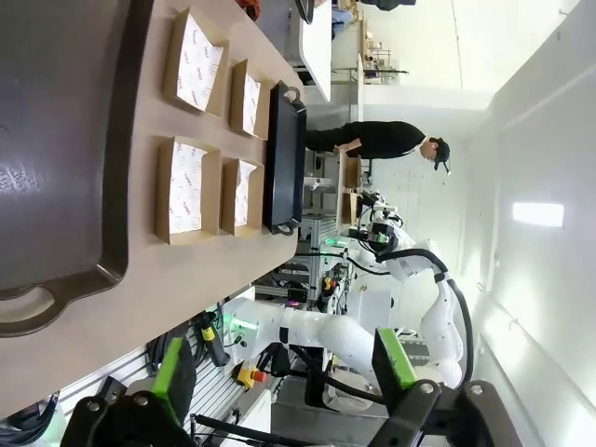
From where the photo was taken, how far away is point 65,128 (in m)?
0.269

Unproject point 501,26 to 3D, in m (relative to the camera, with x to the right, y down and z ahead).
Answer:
(2.817, -2.741, 3.326)

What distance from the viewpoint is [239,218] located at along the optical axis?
0.694m

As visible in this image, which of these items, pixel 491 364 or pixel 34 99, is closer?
pixel 34 99

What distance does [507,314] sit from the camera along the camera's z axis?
2906 mm

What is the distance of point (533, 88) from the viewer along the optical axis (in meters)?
2.317

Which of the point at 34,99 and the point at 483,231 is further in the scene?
the point at 483,231

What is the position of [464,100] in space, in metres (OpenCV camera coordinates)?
(2.117, -1.601, 3.577)

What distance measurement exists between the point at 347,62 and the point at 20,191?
453.6cm

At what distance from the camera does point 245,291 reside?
106.8cm

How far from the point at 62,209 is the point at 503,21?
5159mm

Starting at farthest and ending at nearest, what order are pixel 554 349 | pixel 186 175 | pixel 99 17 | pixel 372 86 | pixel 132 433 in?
1. pixel 372 86
2. pixel 554 349
3. pixel 186 175
4. pixel 99 17
5. pixel 132 433

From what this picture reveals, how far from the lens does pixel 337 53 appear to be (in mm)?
4130

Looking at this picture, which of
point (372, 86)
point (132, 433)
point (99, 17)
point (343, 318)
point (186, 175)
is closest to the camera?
point (132, 433)

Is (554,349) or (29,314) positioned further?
(554,349)

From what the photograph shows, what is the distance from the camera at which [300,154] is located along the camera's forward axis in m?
1.062

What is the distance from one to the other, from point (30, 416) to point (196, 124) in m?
0.511

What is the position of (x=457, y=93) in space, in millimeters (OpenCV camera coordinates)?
(2049, -1691, 3604)

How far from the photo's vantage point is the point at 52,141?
0.256 metres

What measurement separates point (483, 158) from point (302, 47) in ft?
12.222

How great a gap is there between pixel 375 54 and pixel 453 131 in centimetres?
151.5

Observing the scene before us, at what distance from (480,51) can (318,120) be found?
2.404 metres

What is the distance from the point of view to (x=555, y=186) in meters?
2.100
